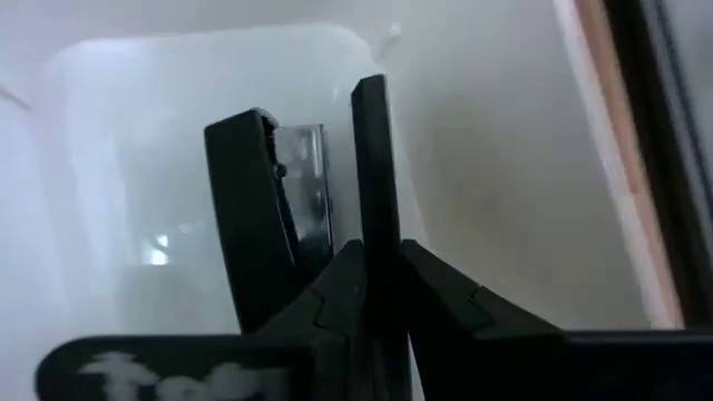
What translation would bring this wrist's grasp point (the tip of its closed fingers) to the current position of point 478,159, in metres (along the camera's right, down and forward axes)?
(0.029, -0.032, 0.007)

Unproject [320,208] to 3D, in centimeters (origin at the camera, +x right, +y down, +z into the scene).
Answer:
(-1.0, 0.2, 10.6)

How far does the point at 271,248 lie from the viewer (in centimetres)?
9.5

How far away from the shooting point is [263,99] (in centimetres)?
13.5

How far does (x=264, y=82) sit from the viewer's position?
136 millimetres

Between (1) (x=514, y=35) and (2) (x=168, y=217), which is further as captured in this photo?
(2) (x=168, y=217)

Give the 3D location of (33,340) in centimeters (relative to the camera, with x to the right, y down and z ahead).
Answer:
(-9.8, 4.2, 10.9)

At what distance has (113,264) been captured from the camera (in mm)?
115

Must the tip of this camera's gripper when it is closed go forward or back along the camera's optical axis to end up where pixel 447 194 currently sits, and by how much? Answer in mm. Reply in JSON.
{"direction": "forward", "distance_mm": 26}

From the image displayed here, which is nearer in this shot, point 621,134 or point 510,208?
point 510,208

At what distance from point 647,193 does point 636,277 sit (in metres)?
0.151

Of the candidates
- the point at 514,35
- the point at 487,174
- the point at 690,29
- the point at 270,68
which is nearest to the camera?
the point at 514,35

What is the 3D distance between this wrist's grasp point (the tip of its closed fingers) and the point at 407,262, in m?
0.017

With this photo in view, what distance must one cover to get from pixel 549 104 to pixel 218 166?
0.087 m

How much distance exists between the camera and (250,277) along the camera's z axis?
0.312 feet

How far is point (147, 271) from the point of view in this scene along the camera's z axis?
11.7cm

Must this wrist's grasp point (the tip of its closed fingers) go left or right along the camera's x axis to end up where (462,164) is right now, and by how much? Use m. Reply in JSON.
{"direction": "right", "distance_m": 0.026}

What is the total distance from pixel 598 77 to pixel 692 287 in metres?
0.120

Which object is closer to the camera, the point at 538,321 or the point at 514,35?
the point at 538,321

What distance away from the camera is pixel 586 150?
0.272 feet

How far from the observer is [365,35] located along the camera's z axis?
0.139m

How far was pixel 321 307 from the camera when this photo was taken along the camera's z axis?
0.066 meters

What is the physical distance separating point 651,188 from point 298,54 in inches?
7.75

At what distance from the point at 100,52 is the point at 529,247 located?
5.96 inches

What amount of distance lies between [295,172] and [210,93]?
0.054 m

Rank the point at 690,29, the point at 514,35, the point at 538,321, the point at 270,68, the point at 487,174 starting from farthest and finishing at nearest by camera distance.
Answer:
the point at 690,29
the point at 270,68
the point at 487,174
the point at 514,35
the point at 538,321

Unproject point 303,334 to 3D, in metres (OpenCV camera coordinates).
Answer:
(-0.008, 0.021, 0.057)
